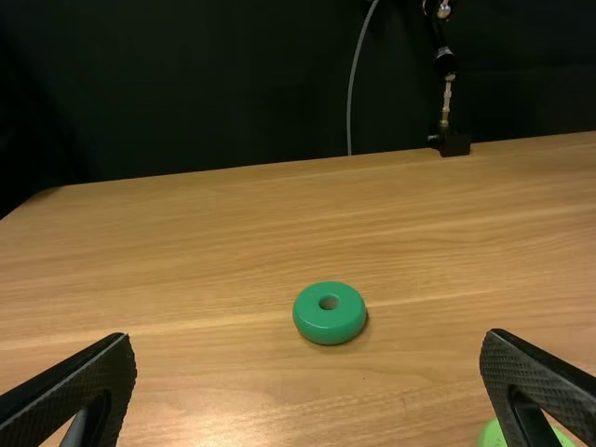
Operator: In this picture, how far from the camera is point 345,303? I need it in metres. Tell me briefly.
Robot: The distance from the camera to point 345,303 is 0.286 metres.
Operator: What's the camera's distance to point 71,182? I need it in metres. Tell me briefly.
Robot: The distance from the camera to point 71,182 is 0.686 metres.
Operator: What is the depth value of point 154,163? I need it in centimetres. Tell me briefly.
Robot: In this image, the depth of point 154,163 is roughly 69.3 centimetres.
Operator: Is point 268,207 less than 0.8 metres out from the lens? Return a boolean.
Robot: true
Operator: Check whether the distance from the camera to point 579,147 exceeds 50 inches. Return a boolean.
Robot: false
